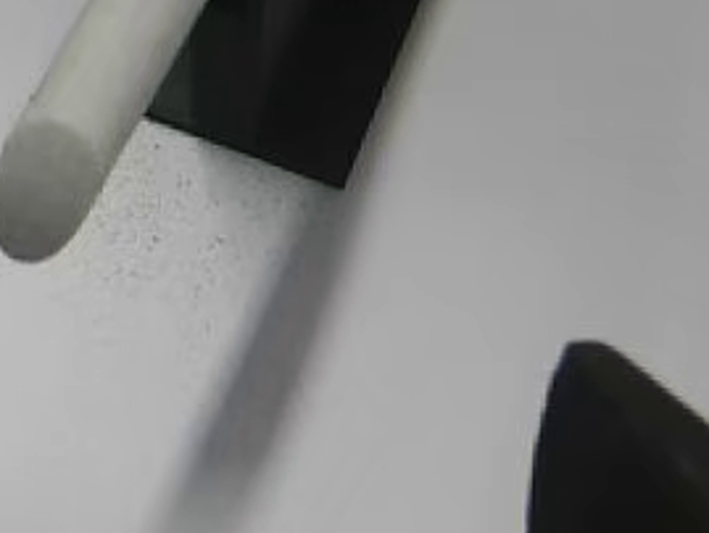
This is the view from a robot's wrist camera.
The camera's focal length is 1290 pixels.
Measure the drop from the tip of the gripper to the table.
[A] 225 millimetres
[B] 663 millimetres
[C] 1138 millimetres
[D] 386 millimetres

A

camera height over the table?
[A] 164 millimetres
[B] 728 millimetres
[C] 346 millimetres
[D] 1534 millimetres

C

